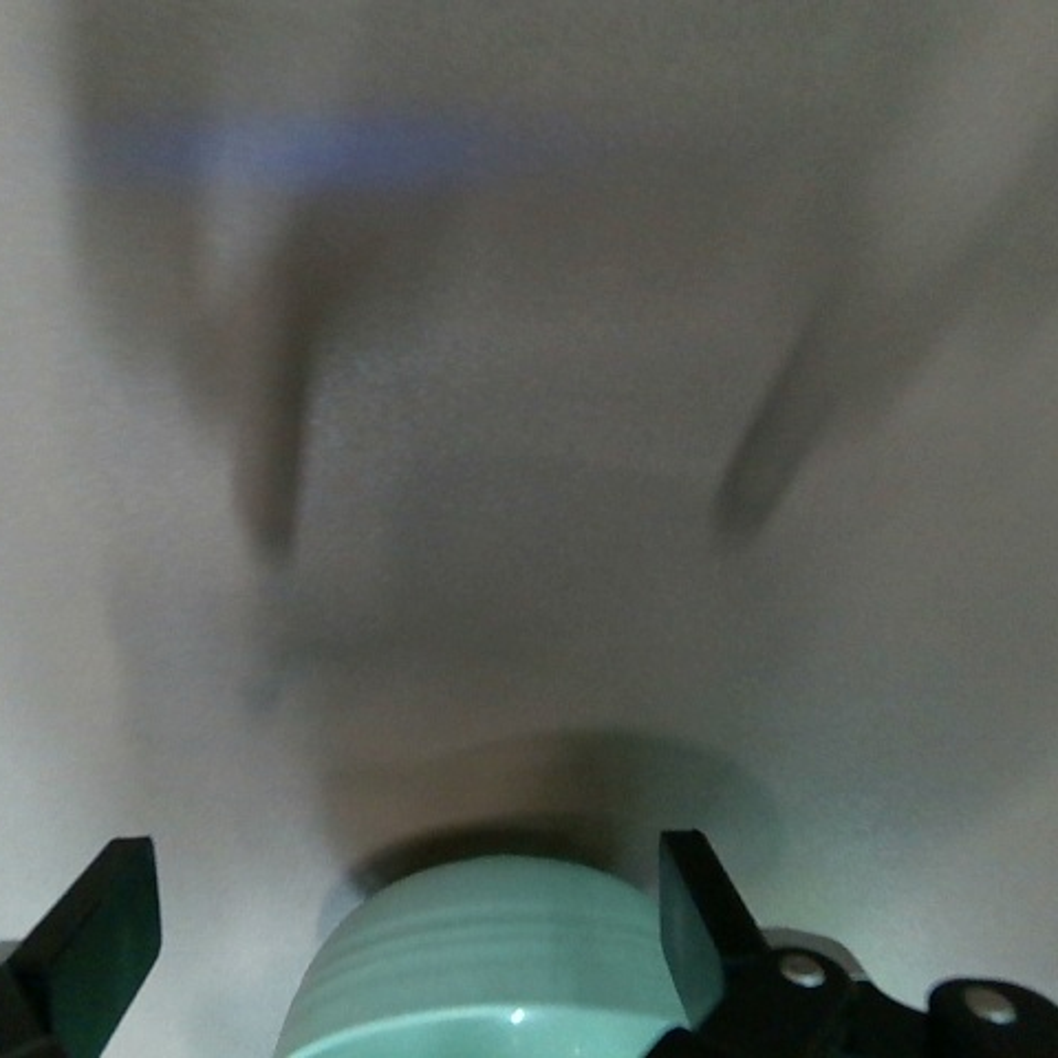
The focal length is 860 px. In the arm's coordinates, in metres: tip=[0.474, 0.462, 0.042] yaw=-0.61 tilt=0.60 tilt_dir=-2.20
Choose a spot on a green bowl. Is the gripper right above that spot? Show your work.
Green bowl: pixel (486, 957)
Where the gripper would land: (420, 667)
Error right in the image ≈ 0.015 m
Error up in the image ≈ -0.047 m
Image right, in the arm's axes = (cos(yaw), sin(yaw)) = (cos(-0.61), sin(-0.61)) = (0.820, -0.573)
Image up, in the arm's axes = (-sin(yaw), cos(yaw)) = (0.573, 0.820)
Move = error right × image right + error up × image up = 0.015 × (0.820, -0.573) + (-0.047) × (0.573, 0.820) = (-0.015, -0.047) m
Target = tip + move = (0.474, 0.462) + (-0.015, -0.047) = (0.459, 0.415) m
Length of the move = √((-0.015)² + (-0.047)²) = 0.049 m
Lined up (within 0.02 m)? 0.049 ≥ 0.02, so no
